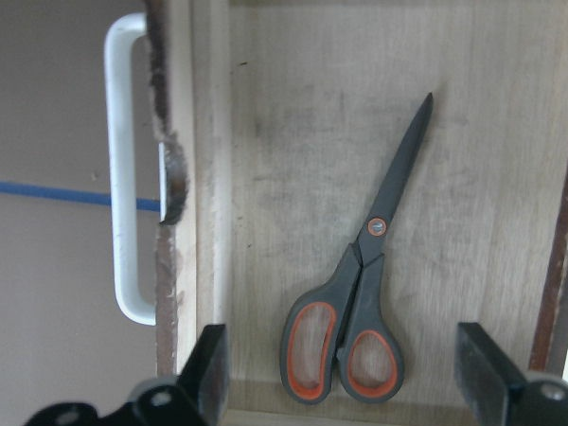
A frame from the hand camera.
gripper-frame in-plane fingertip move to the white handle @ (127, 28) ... Left: 10.5 cm, up: 12.2 cm.
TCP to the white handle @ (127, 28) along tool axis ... 8.6 cm.
